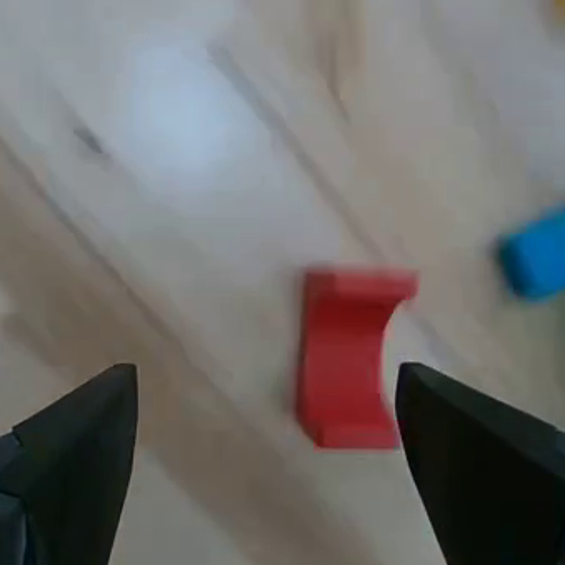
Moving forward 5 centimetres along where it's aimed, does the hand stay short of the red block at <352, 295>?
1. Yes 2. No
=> 1.
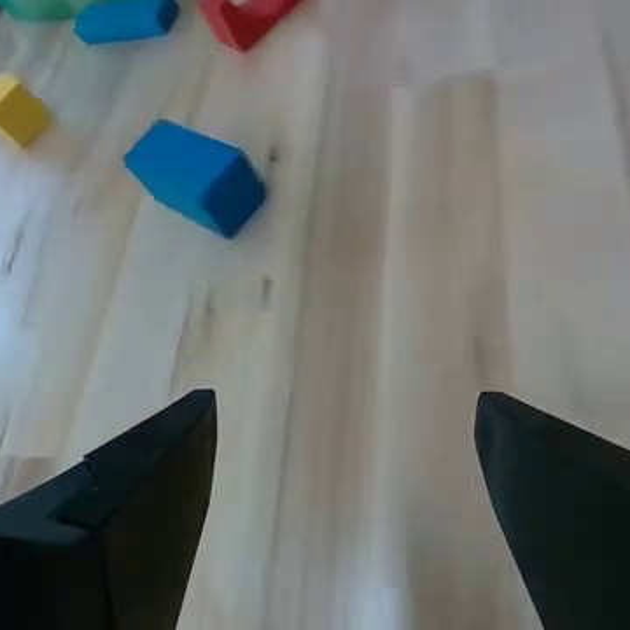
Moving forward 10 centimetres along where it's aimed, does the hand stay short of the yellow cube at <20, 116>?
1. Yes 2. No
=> 1.
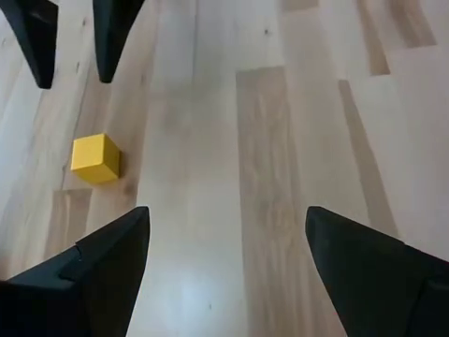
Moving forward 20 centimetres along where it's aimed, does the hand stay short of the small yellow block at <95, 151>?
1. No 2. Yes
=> 1.
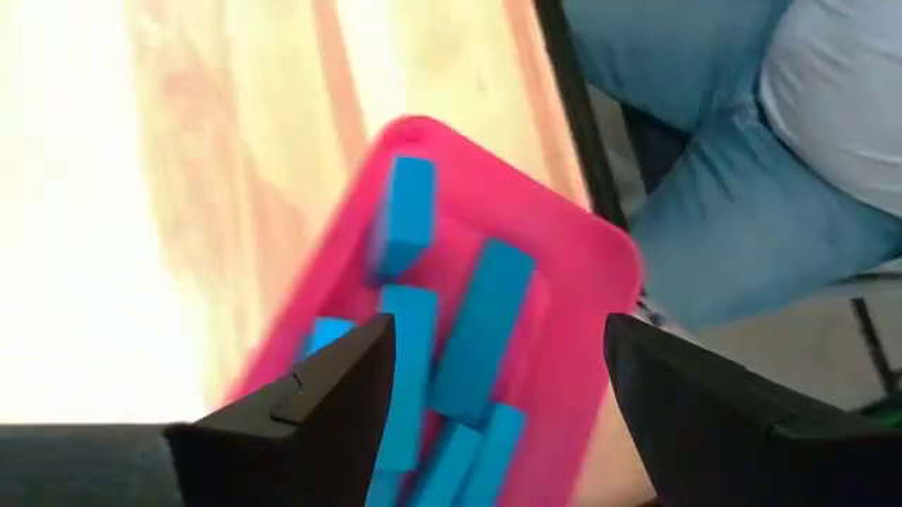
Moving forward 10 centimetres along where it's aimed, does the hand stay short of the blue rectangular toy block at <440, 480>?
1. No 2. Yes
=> 1.
